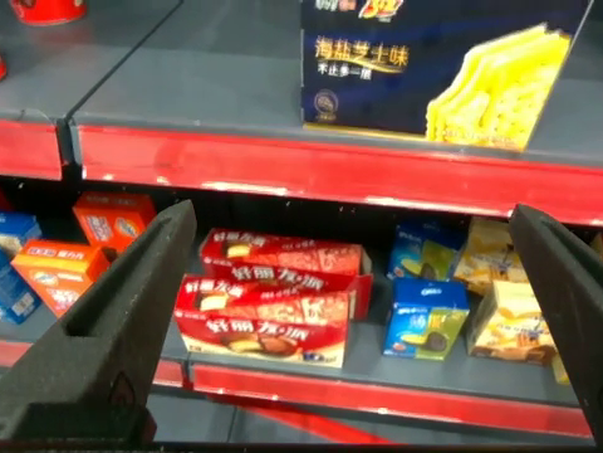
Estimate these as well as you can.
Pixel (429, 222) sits 23 in from the camera.
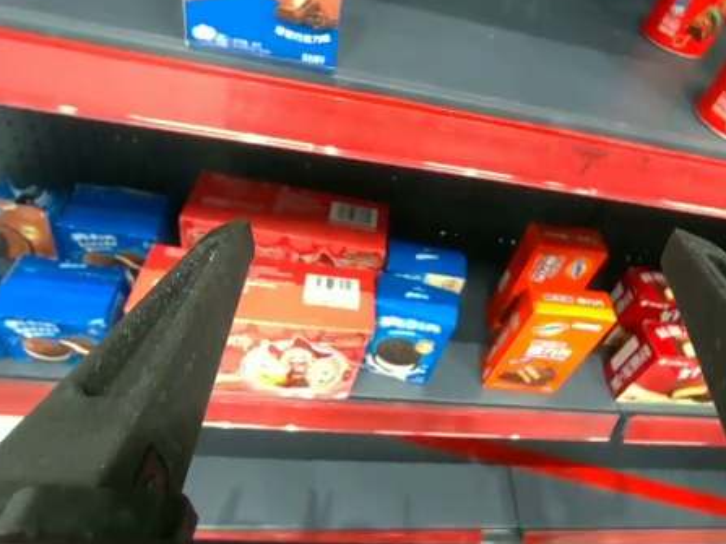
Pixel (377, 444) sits 40 in from the camera.
